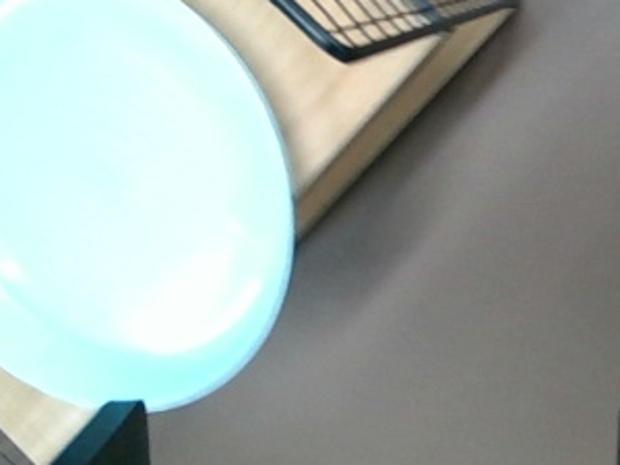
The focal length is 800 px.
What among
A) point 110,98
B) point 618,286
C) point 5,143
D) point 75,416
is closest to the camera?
point 110,98

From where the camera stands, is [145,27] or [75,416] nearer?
[145,27]

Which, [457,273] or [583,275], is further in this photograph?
[457,273]

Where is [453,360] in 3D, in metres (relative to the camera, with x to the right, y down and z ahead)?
(0.088, 0.077, 0.491)

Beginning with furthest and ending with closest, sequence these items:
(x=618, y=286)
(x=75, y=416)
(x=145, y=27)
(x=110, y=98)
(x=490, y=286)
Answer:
(x=490, y=286)
(x=618, y=286)
(x=75, y=416)
(x=110, y=98)
(x=145, y=27)

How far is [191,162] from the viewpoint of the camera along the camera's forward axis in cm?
32.3

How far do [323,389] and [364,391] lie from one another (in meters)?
0.03

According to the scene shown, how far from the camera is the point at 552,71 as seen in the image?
409 millimetres

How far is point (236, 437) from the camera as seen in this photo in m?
0.58

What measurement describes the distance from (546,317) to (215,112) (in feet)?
0.81

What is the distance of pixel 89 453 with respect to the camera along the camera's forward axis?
0.14 meters

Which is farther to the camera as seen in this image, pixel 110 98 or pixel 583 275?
pixel 583 275

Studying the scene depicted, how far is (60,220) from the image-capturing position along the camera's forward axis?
35.9cm

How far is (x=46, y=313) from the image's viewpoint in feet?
1.24

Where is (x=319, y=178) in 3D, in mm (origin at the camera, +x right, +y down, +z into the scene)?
(4, -21, 315)

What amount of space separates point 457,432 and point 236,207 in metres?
0.26

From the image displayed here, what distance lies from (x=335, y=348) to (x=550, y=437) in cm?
14.3

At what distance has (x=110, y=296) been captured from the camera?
0.36m

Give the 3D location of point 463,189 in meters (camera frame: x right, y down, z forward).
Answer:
(0.088, -0.025, 0.452)

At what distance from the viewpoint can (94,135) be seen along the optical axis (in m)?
0.34

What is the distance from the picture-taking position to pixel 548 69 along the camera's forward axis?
1.344ft

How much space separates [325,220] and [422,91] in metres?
0.13

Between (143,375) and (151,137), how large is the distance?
0.10 meters
